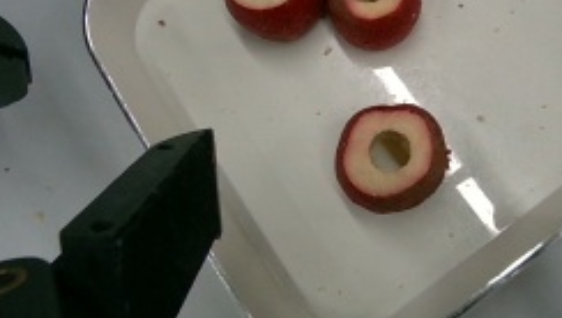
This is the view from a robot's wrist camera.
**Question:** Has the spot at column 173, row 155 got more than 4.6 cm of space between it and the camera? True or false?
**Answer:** true

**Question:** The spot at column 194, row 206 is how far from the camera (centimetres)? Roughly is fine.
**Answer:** 9 cm

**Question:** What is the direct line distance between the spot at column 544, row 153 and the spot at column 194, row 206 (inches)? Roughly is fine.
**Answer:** 4 in

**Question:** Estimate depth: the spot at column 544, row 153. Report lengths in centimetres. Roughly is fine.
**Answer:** 14 cm

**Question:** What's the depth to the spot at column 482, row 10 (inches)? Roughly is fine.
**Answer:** 6 in

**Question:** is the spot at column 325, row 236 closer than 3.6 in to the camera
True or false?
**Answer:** false

